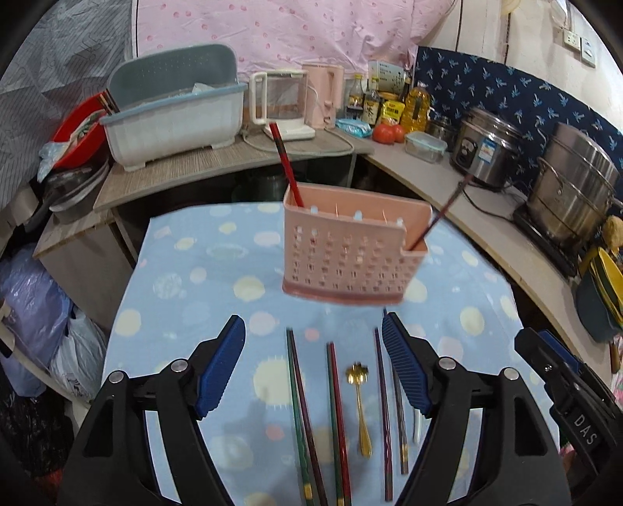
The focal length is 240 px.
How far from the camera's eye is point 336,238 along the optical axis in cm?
26.8

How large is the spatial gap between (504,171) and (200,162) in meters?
0.962

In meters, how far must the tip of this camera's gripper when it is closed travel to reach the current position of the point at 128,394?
0.101

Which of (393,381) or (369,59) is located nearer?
(393,381)

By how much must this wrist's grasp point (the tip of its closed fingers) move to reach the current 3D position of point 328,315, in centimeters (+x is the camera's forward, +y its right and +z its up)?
(19.3, 2.2, -5.2)

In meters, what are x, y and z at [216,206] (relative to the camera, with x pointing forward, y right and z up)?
(0.496, -0.212, 0.104)

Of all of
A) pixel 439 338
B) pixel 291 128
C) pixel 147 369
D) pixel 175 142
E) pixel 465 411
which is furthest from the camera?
pixel 291 128

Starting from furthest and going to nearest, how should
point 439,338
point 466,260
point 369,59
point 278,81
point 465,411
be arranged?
point 369,59 → point 278,81 → point 466,260 → point 439,338 → point 465,411

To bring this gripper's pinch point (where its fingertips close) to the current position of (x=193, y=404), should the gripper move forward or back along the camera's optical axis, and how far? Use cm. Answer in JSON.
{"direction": "back", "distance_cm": 7.4}

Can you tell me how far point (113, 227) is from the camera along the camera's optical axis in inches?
18.98

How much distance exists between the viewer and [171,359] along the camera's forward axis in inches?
9.73

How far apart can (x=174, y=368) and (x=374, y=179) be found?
0.891 m

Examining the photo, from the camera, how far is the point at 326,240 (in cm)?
27.1

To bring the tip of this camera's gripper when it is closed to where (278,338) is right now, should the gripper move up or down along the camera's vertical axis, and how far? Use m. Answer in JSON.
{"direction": "down", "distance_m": 0.074}

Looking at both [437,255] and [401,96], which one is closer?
[437,255]

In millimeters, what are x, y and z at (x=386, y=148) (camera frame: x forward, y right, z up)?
(780, 268, 377)

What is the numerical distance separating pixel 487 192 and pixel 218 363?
89.8cm

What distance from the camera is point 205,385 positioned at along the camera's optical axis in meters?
0.065

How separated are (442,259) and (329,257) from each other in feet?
0.908

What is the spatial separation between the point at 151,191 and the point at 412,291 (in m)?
0.570

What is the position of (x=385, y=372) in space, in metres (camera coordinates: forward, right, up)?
(0.267, 0.093, -0.151)

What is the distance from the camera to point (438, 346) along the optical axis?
293 mm

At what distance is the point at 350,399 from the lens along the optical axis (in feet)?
0.786

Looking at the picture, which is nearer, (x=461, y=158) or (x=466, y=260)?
(x=466, y=260)

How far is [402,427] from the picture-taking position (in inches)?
8.26

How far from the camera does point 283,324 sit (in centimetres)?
30.8

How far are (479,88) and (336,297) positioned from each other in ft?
3.664
